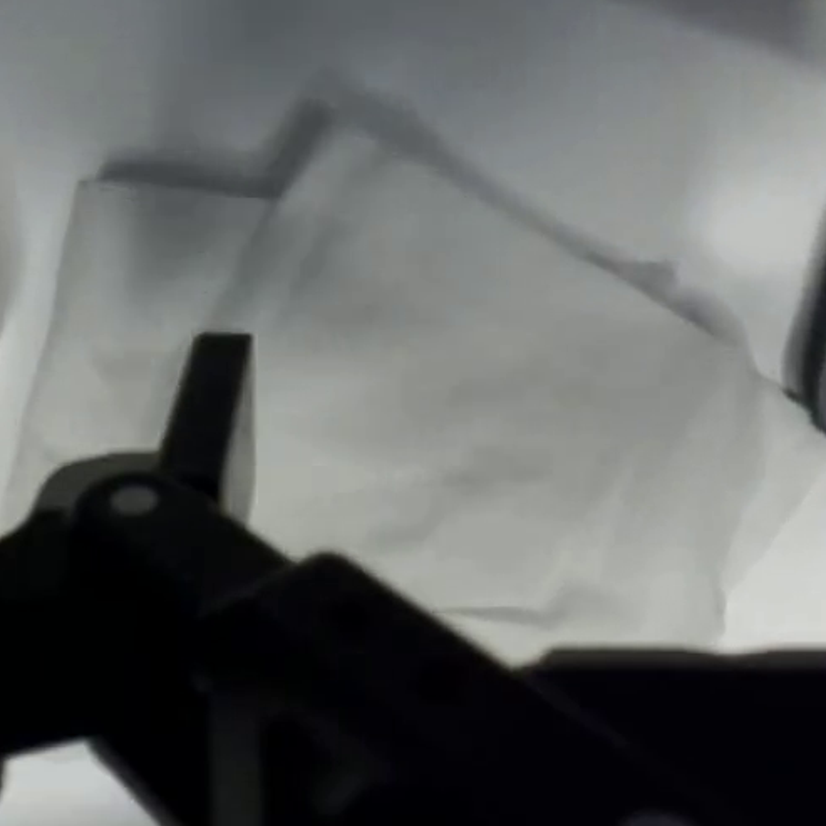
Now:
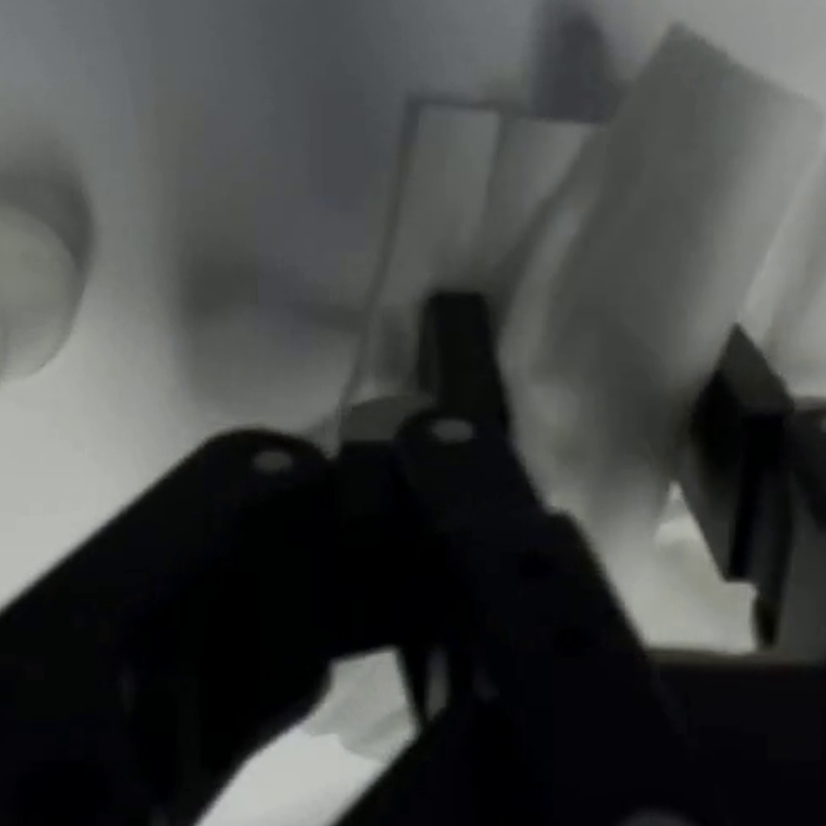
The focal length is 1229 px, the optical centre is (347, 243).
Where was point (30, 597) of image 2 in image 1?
on the gripper
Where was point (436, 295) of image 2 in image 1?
moved
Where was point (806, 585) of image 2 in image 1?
on the gripper
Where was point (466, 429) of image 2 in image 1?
on the gripper
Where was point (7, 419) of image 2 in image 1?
out of view
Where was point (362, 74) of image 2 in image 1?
[271, 190]
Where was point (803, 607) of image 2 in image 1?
on the gripper
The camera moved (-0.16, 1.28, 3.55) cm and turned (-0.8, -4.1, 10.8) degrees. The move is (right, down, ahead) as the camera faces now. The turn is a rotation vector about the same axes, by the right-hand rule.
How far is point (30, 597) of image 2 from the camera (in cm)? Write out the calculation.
Same point in image 1: it moves with the camera, so can't triangulate
Depth by eye ~ 10.0 cm
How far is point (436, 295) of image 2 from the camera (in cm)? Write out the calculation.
Same point in image 1: it moved, so can't triangulate
Depth by eye ~ 16.6 cm
